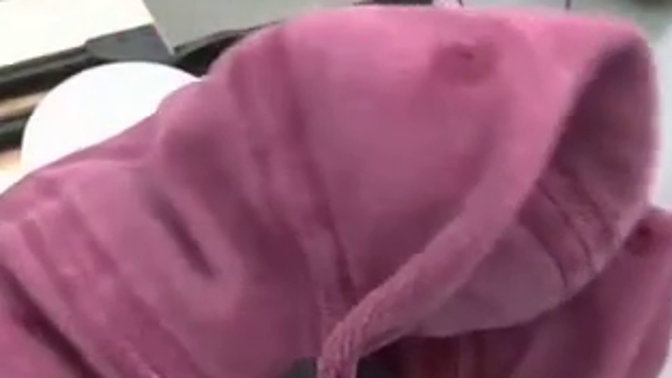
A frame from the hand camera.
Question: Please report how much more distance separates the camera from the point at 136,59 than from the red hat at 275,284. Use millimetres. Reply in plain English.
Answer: The distance from the camera to the point at 136,59 exceeds that to the red hat at 275,284 by 420 mm.

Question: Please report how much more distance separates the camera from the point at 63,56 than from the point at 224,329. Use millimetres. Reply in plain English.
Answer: The distance from the camera to the point at 63,56 exceeds that to the point at 224,329 by 422 mm.

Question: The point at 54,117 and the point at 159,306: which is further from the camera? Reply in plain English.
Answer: Comparing the point at 54,117 with the point at 159,306, the object at greater depth is the point at 54,117.

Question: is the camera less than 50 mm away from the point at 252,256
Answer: No.

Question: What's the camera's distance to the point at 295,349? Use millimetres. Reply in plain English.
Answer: Looking through the camera, the point at 295,349 is about 122 mm away.

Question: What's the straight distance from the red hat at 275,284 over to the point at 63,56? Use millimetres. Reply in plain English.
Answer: The vector from the red hat at 275,284 to the point at 63,56 has a length of 484 mm.

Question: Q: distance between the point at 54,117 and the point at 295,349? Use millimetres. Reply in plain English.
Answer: As the crow flies, the point at 54,117 to the point at 295,349 is 217 mm.

